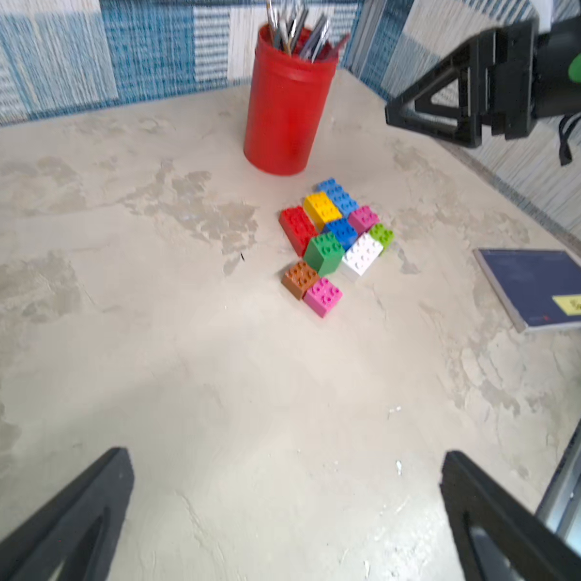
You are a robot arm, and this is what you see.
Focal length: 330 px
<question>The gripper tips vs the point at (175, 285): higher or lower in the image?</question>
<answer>lower</answer>
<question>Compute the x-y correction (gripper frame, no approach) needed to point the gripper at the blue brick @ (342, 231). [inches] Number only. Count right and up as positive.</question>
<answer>(2.4, -1.6)</answer>
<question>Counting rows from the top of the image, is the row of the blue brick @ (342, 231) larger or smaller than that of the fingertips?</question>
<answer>smaller</answer>
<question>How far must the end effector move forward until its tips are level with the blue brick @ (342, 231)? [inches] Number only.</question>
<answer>12.7</answer>
